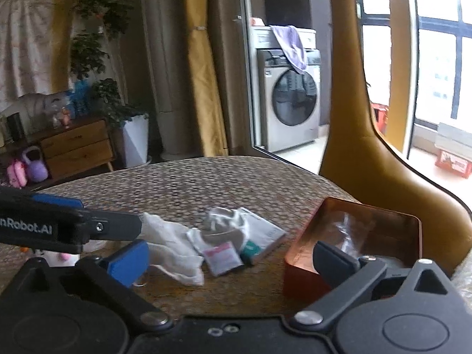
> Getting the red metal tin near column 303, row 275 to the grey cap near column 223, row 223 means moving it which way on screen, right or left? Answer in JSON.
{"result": "left"}
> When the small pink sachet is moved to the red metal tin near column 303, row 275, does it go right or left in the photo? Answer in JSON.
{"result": "right"}
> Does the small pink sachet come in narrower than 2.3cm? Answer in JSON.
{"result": false}
